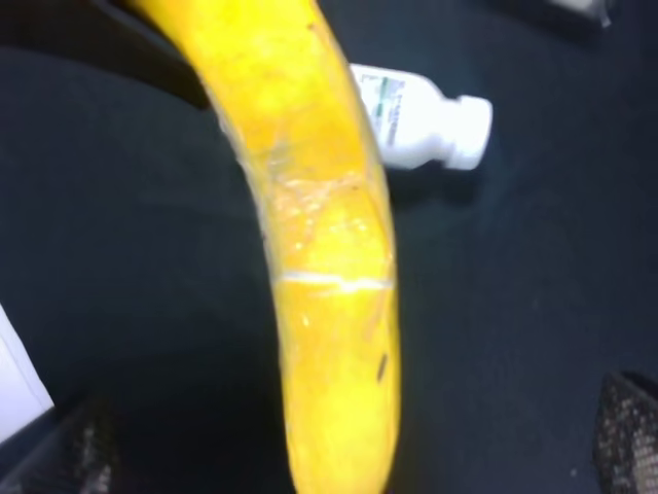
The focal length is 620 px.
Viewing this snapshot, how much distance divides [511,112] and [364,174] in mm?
286

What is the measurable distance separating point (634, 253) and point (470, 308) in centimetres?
11.0

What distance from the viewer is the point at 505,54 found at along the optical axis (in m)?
0.404

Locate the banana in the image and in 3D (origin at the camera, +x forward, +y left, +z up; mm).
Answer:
[329, 256], at (152, 0, -2)

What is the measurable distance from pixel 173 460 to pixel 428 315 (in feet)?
0.609

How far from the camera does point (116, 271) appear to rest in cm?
40.1

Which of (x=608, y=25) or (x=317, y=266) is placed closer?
(x=317, y=266)

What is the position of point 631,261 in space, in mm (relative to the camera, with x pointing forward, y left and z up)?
(402, -191, -9)

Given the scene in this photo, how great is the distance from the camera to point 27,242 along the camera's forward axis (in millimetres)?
401

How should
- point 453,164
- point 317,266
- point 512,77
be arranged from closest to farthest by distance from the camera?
point 317,266, point 453,164, point 512,77

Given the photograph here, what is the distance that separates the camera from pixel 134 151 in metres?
0.403

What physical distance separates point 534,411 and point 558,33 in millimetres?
241

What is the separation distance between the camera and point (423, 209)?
0.403 meters

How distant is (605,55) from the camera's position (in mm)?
404

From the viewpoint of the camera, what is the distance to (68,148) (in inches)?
15.84

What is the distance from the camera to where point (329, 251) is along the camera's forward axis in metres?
0.151

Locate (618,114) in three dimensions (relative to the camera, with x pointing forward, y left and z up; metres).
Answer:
(0.404, -0.183, 0.085)
